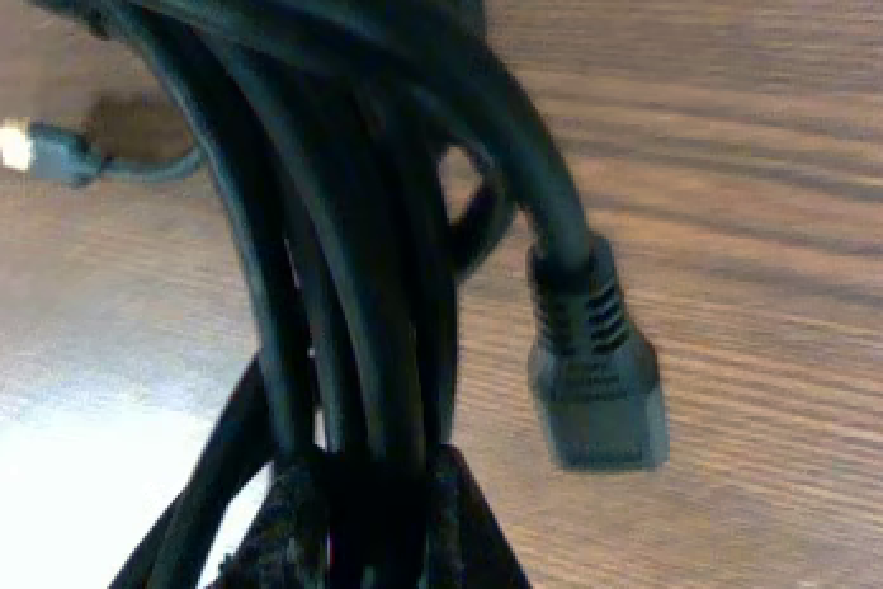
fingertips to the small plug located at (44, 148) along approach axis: 15.4 centimetres.
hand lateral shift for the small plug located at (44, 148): 9.9 centimetres left.
